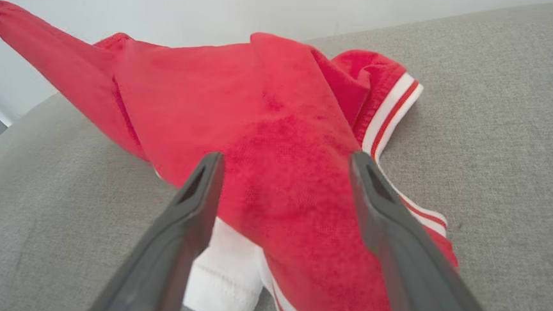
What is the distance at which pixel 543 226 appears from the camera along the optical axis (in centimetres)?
13.8

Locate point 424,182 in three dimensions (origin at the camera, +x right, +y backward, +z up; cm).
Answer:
(8.2, -17.2, -1.5)

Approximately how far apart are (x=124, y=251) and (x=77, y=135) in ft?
0.661

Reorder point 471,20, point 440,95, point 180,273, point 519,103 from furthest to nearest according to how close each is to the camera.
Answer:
1. point 471,20
2. point 440,95
3. point 519,103
4. point 180,273

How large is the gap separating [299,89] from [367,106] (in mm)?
54

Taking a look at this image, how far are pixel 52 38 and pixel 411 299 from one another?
31.4 cm

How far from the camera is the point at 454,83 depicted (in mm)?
221

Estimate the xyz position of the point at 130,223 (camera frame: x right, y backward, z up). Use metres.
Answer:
(-0.101, -0.227, -0.046)

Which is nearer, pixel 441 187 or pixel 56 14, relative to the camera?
pixel 441 187

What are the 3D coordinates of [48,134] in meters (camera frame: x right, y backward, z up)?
(-0.271, -0.383, 0.026)

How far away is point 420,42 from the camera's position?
0.936ft

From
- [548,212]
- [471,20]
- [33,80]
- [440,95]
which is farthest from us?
[33,80]

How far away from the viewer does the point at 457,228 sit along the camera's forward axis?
5.91 inches

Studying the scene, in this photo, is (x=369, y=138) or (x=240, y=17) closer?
(x=369, y=138)

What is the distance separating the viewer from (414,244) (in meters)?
0.071

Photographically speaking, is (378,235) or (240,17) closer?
(378,235)

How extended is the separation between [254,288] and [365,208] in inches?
3.39

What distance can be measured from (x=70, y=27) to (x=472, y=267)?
2.696 feet

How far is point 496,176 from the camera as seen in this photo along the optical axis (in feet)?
0.525

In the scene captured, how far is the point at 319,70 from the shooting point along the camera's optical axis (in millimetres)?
158

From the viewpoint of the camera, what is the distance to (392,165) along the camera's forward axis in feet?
0.611

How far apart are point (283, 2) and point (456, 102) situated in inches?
15.79

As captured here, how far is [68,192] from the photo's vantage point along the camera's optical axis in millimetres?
277
